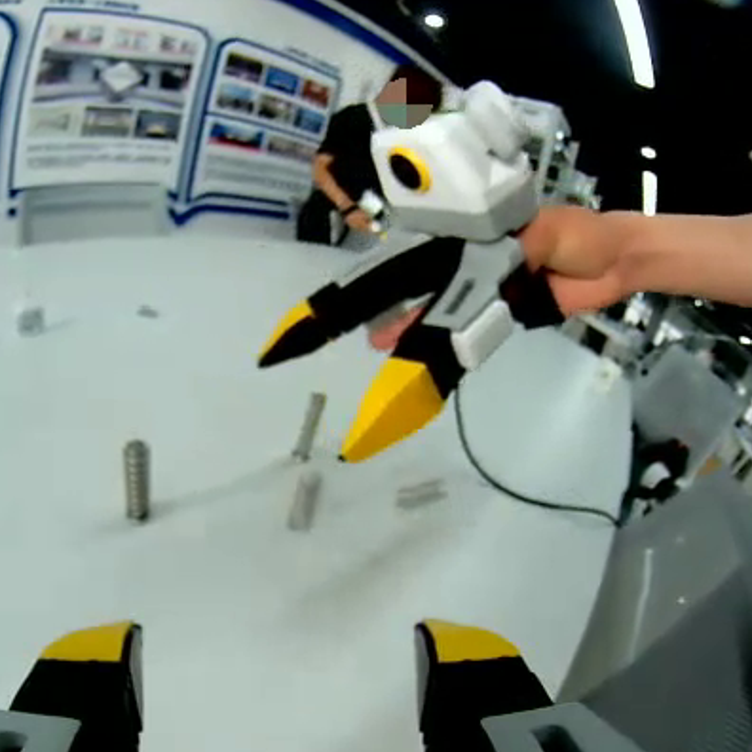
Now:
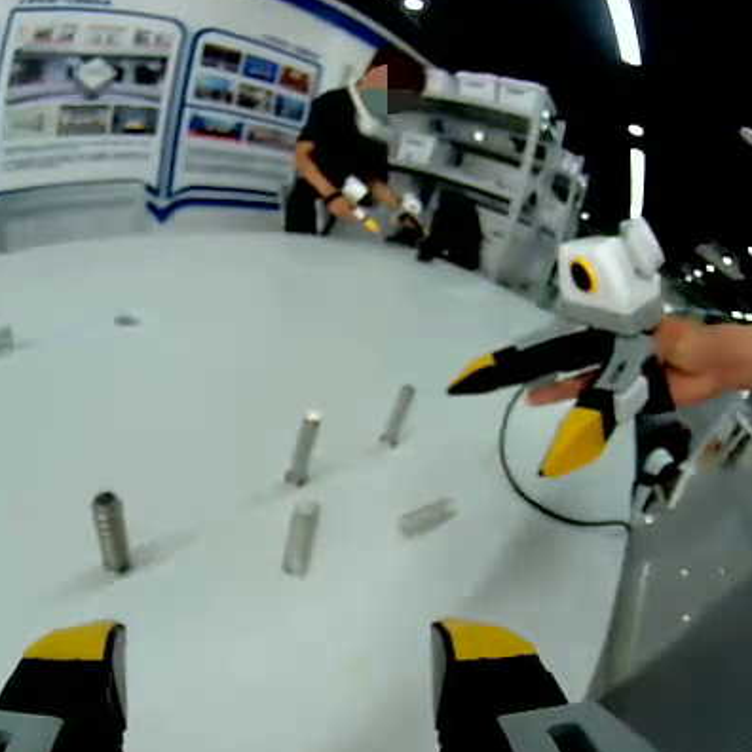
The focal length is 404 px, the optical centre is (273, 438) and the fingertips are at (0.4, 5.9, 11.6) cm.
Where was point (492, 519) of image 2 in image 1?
[481, 501]
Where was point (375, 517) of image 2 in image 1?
[374, 490]
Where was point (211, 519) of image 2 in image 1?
[225, 483]
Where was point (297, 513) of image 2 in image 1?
[301, 483]
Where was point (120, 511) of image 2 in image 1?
[148, 461]
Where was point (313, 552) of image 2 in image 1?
[315, 520]
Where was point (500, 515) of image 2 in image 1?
[487, 498]
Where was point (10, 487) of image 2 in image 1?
[38, 445]
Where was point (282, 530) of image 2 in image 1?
[287, 499]
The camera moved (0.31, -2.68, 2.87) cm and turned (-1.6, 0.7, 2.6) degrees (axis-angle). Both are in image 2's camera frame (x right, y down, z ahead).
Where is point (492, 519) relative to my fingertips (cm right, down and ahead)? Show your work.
Same point in image 1: (481, 501)
Lens distortion: too large to triangulate
Depth ≈ 29.7 cm
Right of the camera ≈ 18.3 cm
Down from the camera ≈ 6.7 cm
Offset = (right, down, depth) - fingertips = (18.3, 6.7, 29.7) - (0.4, 5.9, 11.6) = (17.9, 0.8, 18.1) cm
Between the fingers? no
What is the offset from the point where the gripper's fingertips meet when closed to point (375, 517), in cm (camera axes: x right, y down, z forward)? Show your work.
Same point in image 1: (374, 490)
Lens distortion: small
With the camera's turn undone = (374, 490) rotated by (1.6, -0.7, -2.6) degrees = (370, 474)
Disparity in y = 474 - 517 = -43 px
Pixels from centre = 474 - 438 = 36 px
Depth = (focal length × move down - pixels from centre × move ahead) / disparity = (404 × (-2.68) - 36 × 2.87) / (-43) = (-1082.72 - 103.32) / (-43) = -1186.04 / (-43) = 27.6 cm
Right of the camera ≈ 7.3 cm
Down from the camera ≈ 5.5 cm
Offset = (right, down, depth) - fingertips = (7.3, 5.5, 27.6) - (0.4, 5.9, 11.6) = (6.9, -0.4, 16.0) cm
Between the fingers? no
